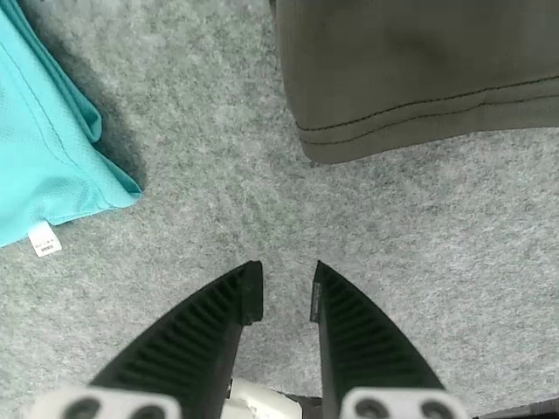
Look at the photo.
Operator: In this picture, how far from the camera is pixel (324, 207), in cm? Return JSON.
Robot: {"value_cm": 18.8}
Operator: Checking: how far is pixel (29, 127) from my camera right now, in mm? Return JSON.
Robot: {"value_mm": 161}
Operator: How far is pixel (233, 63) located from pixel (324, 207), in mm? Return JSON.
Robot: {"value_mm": 76}
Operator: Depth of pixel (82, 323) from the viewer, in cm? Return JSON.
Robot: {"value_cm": 24.7}
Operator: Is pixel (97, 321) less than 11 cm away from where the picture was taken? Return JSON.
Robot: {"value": false}
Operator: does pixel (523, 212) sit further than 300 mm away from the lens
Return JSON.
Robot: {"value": false}
